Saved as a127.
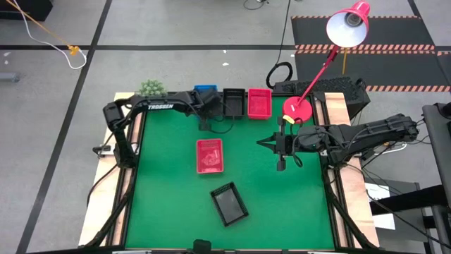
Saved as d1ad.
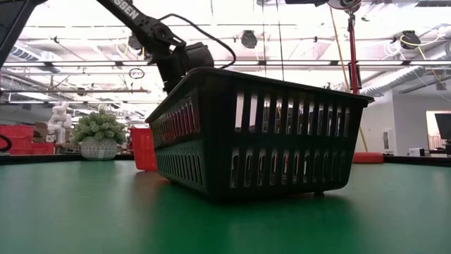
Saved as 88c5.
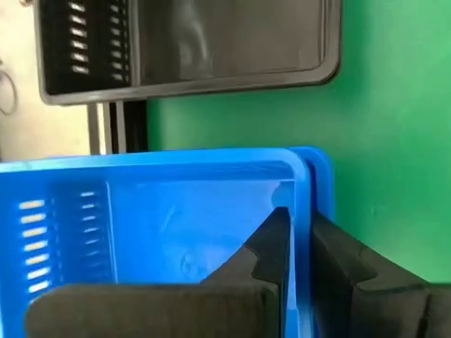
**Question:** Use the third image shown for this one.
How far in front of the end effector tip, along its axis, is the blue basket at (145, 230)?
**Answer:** Approximately 72 millimeters.

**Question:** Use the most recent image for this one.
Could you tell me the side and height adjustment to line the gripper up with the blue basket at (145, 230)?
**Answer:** 89 millimeters to the left; 45 millimeters down.

